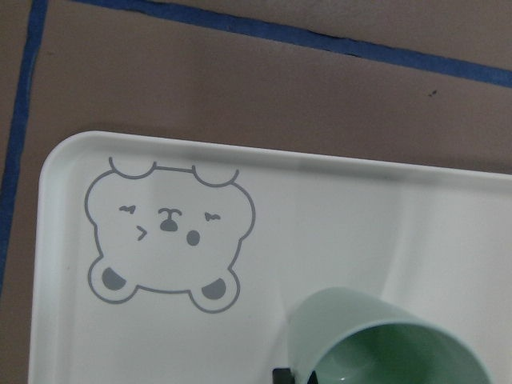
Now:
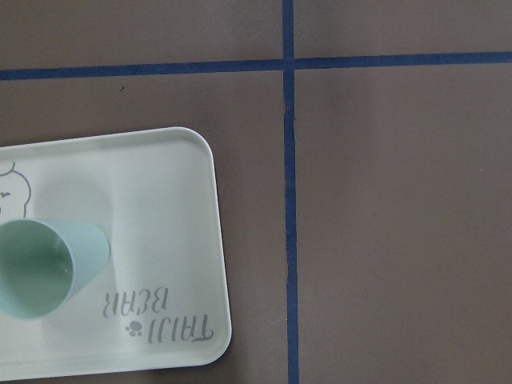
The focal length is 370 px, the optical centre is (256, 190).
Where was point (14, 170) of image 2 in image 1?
[234, 182]
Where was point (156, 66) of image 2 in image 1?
[493, 70]
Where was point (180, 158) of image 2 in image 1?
[498, 218]
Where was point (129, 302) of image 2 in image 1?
out of view
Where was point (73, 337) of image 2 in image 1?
out of view
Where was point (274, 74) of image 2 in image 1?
out of view
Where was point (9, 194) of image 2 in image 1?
[218, 217]
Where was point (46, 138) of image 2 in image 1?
[296, 144]
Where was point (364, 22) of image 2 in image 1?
out of view
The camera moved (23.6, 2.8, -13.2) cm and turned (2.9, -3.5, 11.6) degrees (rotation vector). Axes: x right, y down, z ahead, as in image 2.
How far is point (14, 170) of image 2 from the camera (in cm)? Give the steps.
In image 1: (234, 182)
Lens distortion: small
Without the rotation = (234, 182) rotated by (-2.9, 3.5, -11.6) degrees = (257, 203)
Shift in x = 257 - 14 = 243 px
Pixels from centre = 257 - 256 = 1 px
Depth = (focal length × move right - pixels from centre × move ahead) / shift = (370 × 23.6 - 1 × (-13.2)) / 243 = (8732 - (-13.2)) / 243 = 8745.2 / 243 = 36.0 cm
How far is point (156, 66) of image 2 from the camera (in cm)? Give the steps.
In image 1: (493, 70)
Lens distortion: small
Without the rotation = (493, 70) rotated by (-2.9, 3.5, -11.6) degrees = (493, 38)
Shift in x = 493 - 156 = 337 px
Pixels from centre = 493 - 256 = 237 px
Depth = (focal length × move right - pixels from centre × move ahead) / shift = (370 × 23.6 - 237 × (-13.2)) / 337 = (8732 - (-3128.4)) / 337 = 11860.4 / 337 = 35.2 cm
